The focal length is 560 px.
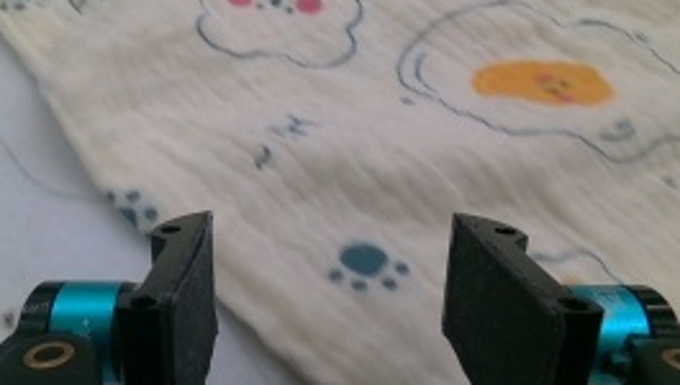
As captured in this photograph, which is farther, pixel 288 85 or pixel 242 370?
pixel 288 85

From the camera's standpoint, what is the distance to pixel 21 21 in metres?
0.172

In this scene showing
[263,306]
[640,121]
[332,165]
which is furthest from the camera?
[640,121]

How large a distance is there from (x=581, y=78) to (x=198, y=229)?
0.476 ft

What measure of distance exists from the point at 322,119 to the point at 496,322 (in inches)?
3.65

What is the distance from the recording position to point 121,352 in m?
0.068

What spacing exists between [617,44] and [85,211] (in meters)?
0.179

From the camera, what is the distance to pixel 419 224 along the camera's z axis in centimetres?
14.7

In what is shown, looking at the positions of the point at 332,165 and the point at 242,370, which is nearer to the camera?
the point at 242,370

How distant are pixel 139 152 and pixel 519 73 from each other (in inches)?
4.75

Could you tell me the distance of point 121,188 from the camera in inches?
5.53

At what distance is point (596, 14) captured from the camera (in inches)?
8.32

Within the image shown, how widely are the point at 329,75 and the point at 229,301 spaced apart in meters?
0.081

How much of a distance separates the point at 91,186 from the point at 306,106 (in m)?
0.065

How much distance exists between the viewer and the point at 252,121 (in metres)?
0.160

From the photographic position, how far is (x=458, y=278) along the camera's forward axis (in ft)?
0.330

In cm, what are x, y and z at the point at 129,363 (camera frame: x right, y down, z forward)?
(-2.7, 2.2, 6.8)

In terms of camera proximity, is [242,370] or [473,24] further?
[473,24]

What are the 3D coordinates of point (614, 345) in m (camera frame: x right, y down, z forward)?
(0.037, 0.021, 0.078)

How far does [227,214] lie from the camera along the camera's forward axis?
140 mm

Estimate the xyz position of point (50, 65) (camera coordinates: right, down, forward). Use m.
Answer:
(-0.088, -0.039, 0.163)

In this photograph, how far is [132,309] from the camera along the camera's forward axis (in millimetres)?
68

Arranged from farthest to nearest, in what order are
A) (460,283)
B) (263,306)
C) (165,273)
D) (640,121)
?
(640,121) > (263,306) > (460,283) > (165,273)
